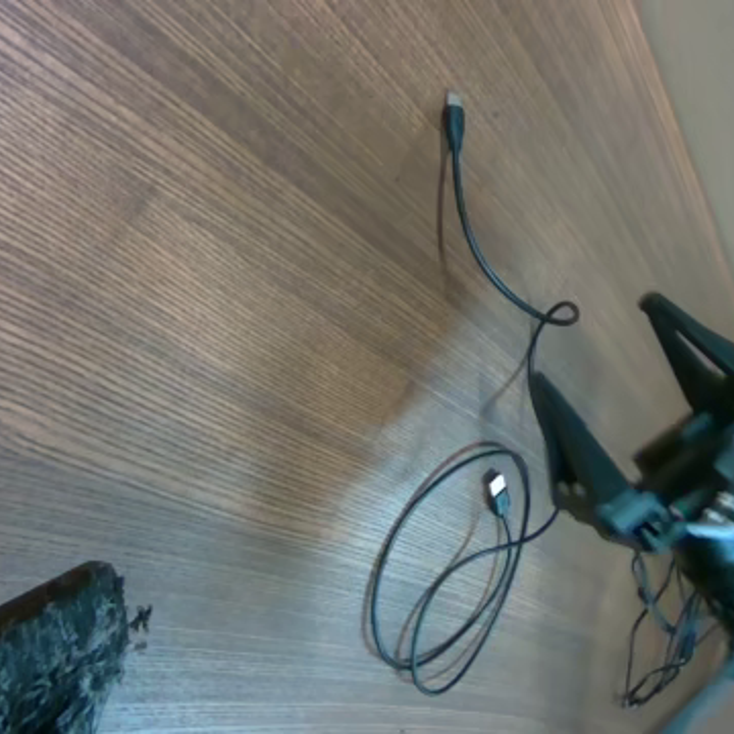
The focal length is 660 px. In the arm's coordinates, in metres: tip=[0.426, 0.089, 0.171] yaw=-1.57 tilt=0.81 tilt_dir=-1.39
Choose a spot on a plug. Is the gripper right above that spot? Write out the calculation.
Plug: pixel (494, 480)
Going straight down, the gripper lands at: (42, 342)
Error right in the picture: about 0.248 m
Error up in the picture: about -0.146 m
Picture right, in the arm's axes = (cos(yaw), sin(yaw)) = (cos(-1.57), sin(-1.57)) = (0.001, -1.000)
Picture up, in the arm's axes = (-sin(yaw), cos(yaw)) = (1.000, 0.001)
Move = error right * picture right + error up * picture up = 0.248 * (0.001, -1.000) + (-0.146) * (1.000, 0.001) = (-0.146, -0.248) m
New position = tip + move = (0.426, 0.089) + (-0.146, -0.248) = (0.280, -0.159) m
Distance to move = sqrt((-0.146)^2 + (-0.248)^2) = 0.288 m
Lined up (within 0.02 m)? 0.288 >= 0.02, so no
